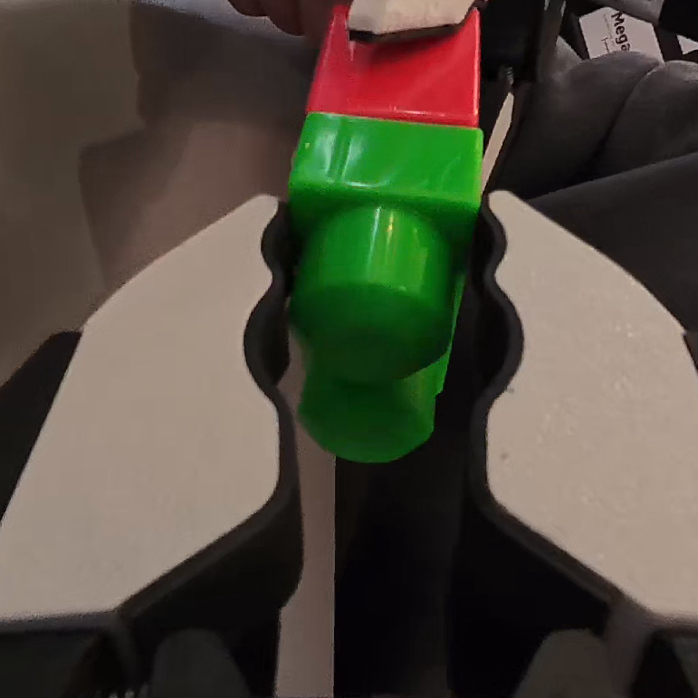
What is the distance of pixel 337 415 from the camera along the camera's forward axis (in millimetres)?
138

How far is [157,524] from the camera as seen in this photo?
0.073 meters

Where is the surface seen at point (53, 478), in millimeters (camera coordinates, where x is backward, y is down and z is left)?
(-78, 12, 29)

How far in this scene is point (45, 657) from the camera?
64 mm

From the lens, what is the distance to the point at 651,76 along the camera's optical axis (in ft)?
1.467

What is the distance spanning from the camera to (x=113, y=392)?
0.286 feet

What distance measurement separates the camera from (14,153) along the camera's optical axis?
0.185 m

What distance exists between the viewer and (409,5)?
128mm

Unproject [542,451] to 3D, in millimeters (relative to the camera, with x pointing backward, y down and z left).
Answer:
(-78, 10, -21)

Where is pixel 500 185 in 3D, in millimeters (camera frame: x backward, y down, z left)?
(-464, -111, -101)

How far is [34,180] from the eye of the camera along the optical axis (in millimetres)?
189

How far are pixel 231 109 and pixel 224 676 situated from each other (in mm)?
262

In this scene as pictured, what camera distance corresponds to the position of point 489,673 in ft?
1.019

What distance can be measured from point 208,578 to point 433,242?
65 millimetres
